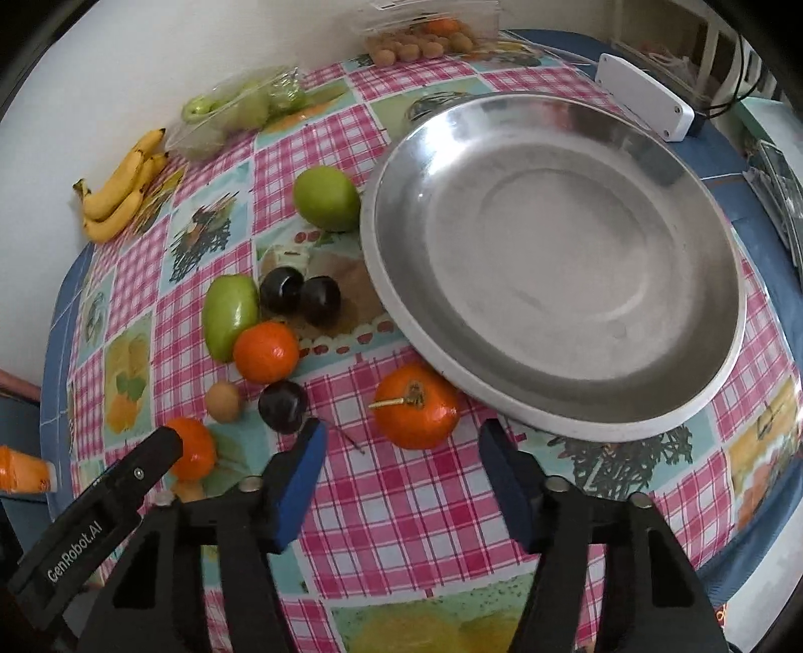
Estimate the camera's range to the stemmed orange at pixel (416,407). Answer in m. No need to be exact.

That's 0.12m.

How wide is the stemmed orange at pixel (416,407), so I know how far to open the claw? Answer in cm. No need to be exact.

4cm, roughly.

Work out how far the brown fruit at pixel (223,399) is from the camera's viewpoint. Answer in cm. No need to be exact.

Around 15cm.

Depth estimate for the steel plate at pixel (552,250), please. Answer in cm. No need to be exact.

Depth: 15cm.

